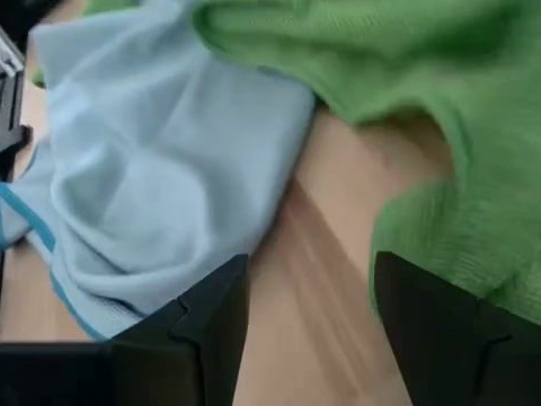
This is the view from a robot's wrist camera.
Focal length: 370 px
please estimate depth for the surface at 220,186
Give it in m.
approximately 0.16 meters
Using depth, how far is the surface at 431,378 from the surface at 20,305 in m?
approximately 0.22 meters
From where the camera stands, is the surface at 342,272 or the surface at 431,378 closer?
the surface at 431,378
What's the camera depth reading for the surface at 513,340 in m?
approximately 0.06 meters
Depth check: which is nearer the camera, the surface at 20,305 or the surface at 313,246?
the surface at 313,246
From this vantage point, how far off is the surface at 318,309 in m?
approximately 0.13 meters
